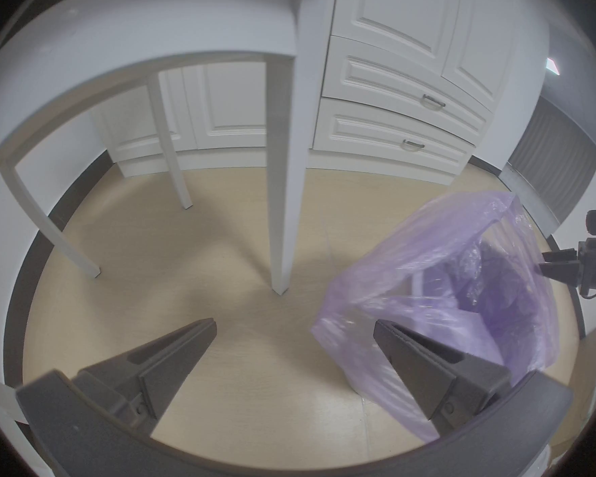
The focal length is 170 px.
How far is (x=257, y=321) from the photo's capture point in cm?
30.0

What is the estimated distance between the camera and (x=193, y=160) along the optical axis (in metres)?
0.543

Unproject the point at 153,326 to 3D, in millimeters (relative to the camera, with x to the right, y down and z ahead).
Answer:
(-283, 175, 257)

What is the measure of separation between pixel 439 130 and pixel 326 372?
860 millimetres

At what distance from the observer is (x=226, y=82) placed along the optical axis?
1.181ft

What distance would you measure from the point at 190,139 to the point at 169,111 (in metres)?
0.117

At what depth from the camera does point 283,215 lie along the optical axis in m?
0.165

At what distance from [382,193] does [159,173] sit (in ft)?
2.849

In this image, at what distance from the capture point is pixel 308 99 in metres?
0.093

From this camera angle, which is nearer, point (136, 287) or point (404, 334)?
point (404, 334)

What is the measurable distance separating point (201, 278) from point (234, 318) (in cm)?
11.4

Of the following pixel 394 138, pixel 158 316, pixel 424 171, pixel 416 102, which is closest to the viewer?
pixel 158 316

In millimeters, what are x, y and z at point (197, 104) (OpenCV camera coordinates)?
(-297, -399, 391)

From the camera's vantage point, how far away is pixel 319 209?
1.661 feet

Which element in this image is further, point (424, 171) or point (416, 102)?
point (424, 171)

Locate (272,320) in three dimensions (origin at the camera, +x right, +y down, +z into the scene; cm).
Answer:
(-4.6, 15.2, 30.5)

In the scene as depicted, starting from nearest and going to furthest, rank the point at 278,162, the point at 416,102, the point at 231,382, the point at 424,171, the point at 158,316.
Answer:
the point at 278,162 → the point at 231,382 → the point at 158,316 → the point at 416,102 → the point at 424,171

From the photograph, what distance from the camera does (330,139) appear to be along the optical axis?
54.5cm

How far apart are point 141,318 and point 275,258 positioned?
0.321m

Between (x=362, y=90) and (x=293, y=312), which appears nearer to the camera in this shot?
(x=293, y=312)

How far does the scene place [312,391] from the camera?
23.5 centimetres

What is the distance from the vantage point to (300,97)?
0.088 meters

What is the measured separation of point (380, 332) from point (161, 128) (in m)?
0.474
